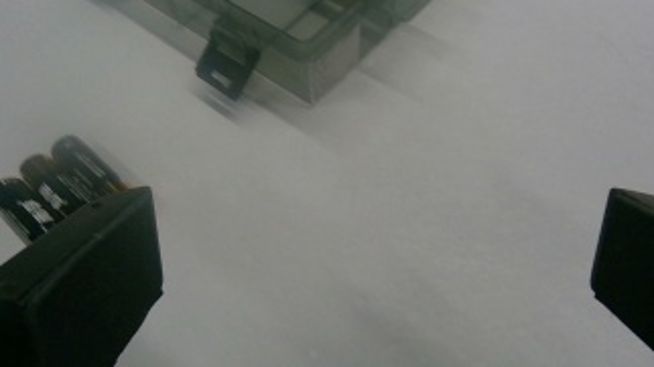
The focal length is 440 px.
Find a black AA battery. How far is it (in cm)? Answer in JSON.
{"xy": [29, 215], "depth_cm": 17.4}
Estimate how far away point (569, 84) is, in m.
0.214
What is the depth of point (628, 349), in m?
0.155
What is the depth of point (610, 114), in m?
0.204
